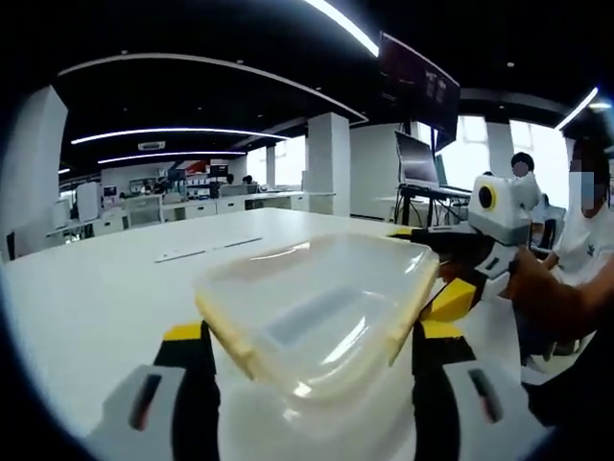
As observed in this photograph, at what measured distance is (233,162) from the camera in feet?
19.11

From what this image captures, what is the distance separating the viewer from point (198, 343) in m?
0.07

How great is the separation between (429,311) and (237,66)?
3125 millimetres

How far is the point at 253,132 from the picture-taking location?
16.472ft

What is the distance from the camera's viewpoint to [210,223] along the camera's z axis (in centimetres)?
78.5

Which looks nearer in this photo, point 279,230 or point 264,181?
point 279,230

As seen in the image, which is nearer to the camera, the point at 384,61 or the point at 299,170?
the point at 384,61

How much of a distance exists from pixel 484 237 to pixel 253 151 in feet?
20.77

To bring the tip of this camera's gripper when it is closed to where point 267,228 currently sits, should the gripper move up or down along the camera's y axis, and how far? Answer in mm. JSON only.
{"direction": "up", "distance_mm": 54}

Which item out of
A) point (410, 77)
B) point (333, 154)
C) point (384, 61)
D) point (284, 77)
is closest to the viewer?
point (384, 61)

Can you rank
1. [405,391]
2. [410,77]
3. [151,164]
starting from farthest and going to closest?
[151,164]
[410,77]
[405,391]

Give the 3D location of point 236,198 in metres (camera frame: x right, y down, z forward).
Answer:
(-1.038, -0.423, 2.631)

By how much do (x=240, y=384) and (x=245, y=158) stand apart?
641.7 cm

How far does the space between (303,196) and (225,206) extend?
52.73 inches

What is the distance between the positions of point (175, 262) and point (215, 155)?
6.54 meters

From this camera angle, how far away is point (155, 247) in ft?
1.47

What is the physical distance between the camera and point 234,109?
3.56 m

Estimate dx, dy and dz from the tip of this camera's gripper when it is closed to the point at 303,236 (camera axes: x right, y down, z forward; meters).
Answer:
(-0.021, -0.029, 0.446)

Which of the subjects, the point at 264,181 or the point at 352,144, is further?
the point at 264,181

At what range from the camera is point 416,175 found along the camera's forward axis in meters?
0.78

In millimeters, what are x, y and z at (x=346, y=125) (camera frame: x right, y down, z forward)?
(842, -2515, 4418)

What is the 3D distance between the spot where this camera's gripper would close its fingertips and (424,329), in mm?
73

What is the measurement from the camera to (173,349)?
0.06 meters

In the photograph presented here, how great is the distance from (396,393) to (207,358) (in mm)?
133

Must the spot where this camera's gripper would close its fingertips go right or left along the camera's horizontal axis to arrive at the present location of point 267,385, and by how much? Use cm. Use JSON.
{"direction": "left", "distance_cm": 3.2}

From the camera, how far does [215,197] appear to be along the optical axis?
301.2 cm

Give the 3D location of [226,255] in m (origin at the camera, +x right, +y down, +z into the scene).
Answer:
(-0.185, 0.058, 0.411)
